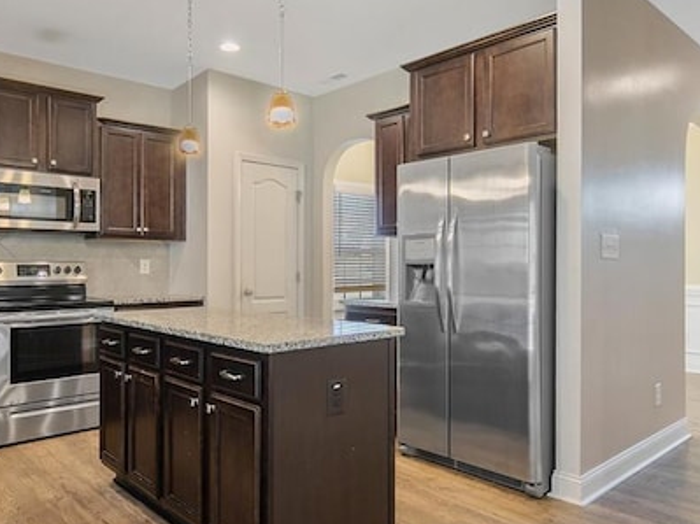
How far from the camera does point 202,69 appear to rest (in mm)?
4973

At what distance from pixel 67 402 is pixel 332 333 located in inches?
113

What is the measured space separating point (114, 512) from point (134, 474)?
19 cm

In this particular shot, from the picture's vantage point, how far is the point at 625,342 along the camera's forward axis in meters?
3.40

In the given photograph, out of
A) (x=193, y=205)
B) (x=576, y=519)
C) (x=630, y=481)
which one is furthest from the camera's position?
(x=193, y=205)

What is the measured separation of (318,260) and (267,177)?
940 millimetres

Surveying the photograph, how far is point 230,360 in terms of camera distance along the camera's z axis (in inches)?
85.0

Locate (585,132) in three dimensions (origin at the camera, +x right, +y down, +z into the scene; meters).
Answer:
(1.20, -0.66, 3.04)

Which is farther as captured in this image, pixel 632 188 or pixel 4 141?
pixel 4 141

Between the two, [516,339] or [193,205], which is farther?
[193,205]

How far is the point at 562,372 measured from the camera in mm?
3076

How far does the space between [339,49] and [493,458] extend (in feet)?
10.4

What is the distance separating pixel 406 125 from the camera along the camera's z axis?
14.9 feet

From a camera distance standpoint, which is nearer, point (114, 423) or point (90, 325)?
point (114, 423)

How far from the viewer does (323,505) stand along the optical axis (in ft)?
7.08

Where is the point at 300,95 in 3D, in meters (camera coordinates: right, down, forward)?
(-0.48, -1.63, 5.77)

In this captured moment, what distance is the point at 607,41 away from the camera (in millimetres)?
3230

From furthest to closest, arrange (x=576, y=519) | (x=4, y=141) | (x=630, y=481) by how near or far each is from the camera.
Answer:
1. (x=4, y=141)
2. (x=630, y=481)
3. (x=576, y=519)

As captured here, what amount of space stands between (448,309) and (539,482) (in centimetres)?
103

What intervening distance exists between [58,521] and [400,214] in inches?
98.3

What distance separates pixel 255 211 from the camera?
5354mm

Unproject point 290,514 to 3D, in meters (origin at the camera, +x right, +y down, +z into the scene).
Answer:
(-0.21, 0.89, 2.05)

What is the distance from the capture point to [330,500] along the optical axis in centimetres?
218
